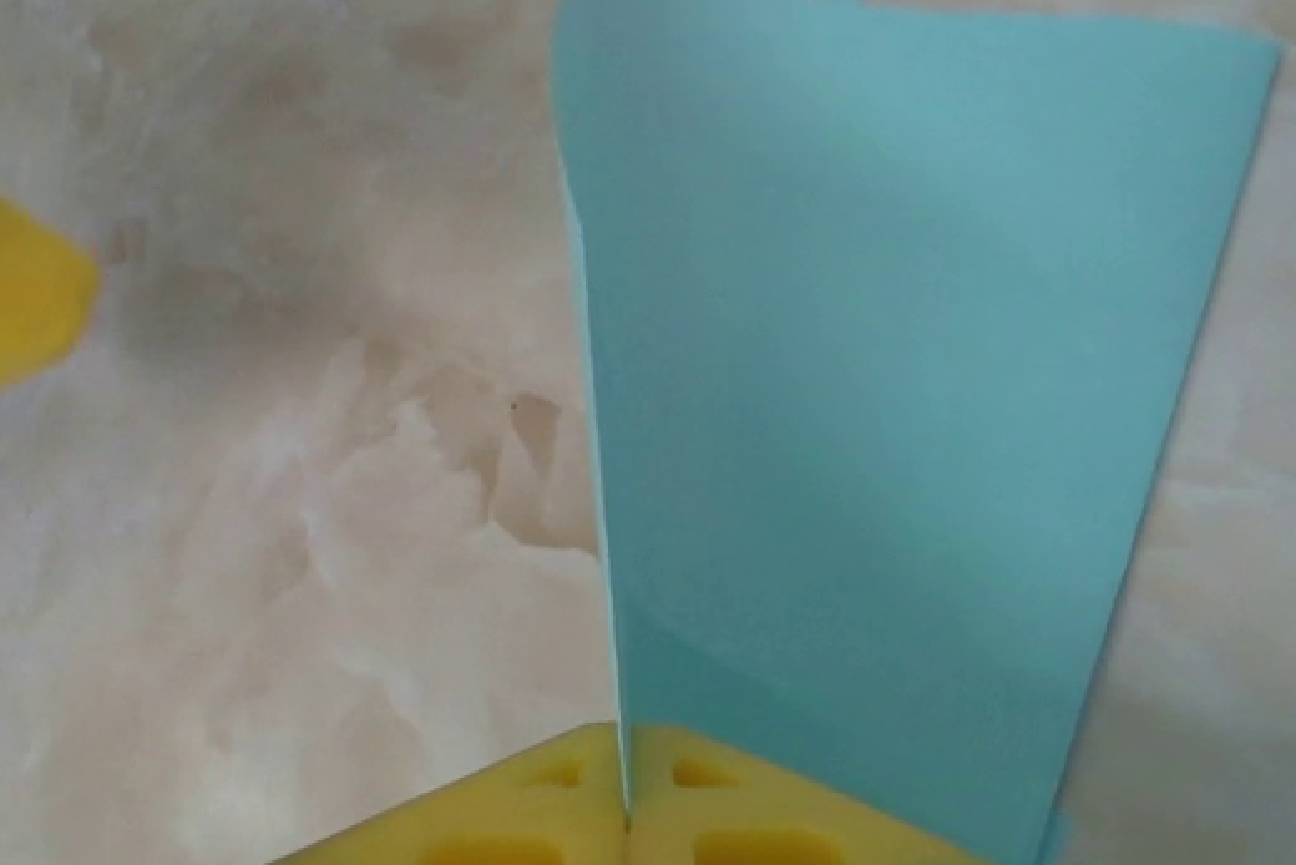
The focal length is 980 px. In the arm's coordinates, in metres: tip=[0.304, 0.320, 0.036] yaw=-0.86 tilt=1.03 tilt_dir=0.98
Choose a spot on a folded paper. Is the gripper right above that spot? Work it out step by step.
Folded paper: pixel (878, 370)
Spot straight below the gripper: (721, 808)
Offset right in the image ≈ 0.025 m
Offset up in the image ≈ 0.051 m
Image right, in the arm's axes = (cos(yaw), sin(yaw)) = (cos(-0.86), sin(-0.86)) = (0.652, -0.758)
Image up, in the arm's axes = (-sin(yaw), cos(yaw)) = (0.758, 0.652)
Move = offset right × image right + offset up × image up = 0.025 × (0.652, -0.758) + 0.051 × (0.758, 0.652) = (0.055, 0.014) m
New position = tip + move = (0.304, 0.320) + (0.055, 0.014) = (0.359, 0.334) m
Length of the move = √(0.055² + 0.014²) = 0.057 m
Lined up (within 0.02 m)? 0.057 ≥ 0.02, so no
